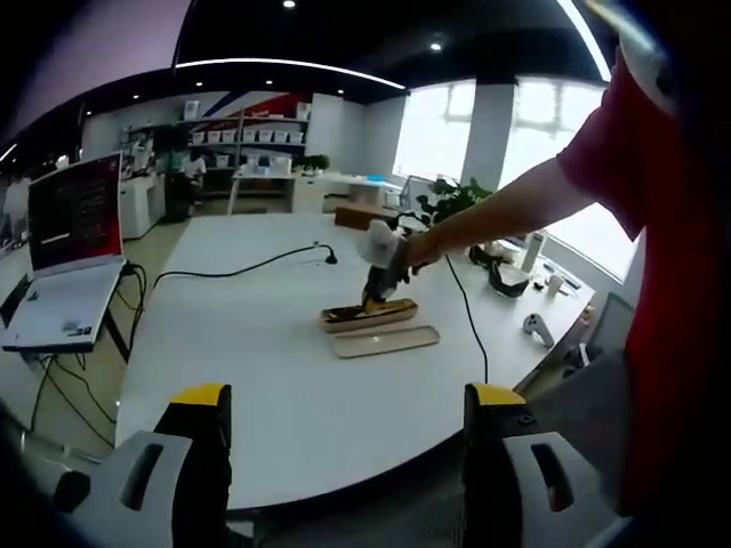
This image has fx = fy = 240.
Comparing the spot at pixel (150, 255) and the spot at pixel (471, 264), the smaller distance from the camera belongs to the spot at pixel (471, 264).
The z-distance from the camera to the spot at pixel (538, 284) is 35 inches.
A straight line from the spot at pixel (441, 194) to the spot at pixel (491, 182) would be 83 inches long.
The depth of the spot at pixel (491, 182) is 100 inches.
